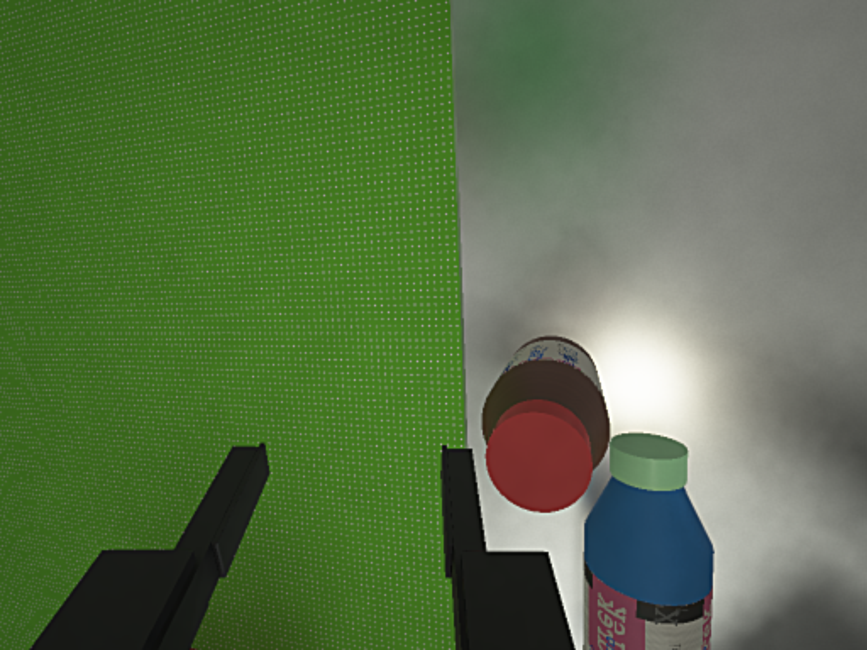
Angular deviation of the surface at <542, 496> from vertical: 90°
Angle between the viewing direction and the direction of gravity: 18°
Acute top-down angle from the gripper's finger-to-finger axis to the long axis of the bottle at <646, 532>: 87°
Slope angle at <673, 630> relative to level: 16°
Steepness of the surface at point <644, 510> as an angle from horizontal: 28°
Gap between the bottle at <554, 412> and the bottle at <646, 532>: 1.1 centimetres
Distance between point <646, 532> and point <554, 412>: 8.9 centimetres
